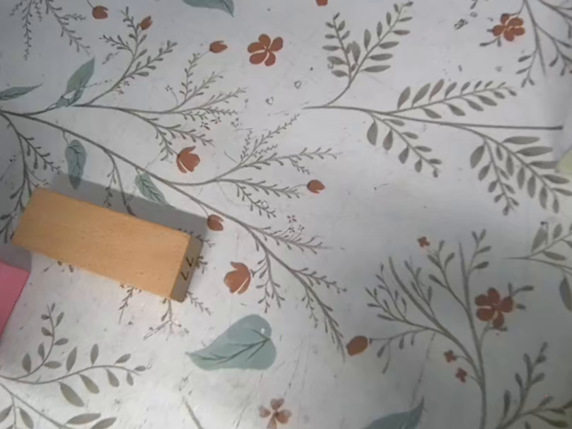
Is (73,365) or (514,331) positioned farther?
(73,365)

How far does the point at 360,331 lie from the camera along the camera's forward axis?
0.583ft

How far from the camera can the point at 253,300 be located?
188 millimetres

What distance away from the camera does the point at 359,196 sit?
7.62 inches

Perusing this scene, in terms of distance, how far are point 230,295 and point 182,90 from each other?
0.310 ft

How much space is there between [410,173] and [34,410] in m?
0.173

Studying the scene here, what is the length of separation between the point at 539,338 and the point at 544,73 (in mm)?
102

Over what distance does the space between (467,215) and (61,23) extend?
21.9 cm

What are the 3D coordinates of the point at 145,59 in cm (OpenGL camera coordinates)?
(-6.9, 7.1, -23.3)

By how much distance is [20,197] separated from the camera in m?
0.221

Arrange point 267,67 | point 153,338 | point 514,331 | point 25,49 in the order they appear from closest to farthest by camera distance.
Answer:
1. point 514,331
2. point 153,338
3. point 267,67
4. point 25,49

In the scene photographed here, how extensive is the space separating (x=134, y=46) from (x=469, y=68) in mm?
159

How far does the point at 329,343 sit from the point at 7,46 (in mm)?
218

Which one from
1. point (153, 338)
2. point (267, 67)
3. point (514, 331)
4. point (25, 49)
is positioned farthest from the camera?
point (25, 49)

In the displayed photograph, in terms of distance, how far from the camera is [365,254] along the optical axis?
0.610 ft

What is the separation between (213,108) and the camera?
0.218 m

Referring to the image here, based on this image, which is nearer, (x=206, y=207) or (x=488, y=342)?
(x=488, y=342)

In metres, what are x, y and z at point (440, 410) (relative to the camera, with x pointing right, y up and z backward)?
(0.054, -0.064, -0.165)

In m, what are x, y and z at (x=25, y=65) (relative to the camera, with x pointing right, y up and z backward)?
(-0.133, 0.071, -0.245)

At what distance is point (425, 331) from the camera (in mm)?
174

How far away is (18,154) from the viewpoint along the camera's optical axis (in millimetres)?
229

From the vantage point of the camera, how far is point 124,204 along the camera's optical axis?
211 millimetres

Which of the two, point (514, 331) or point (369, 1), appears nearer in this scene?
point (514, 331)
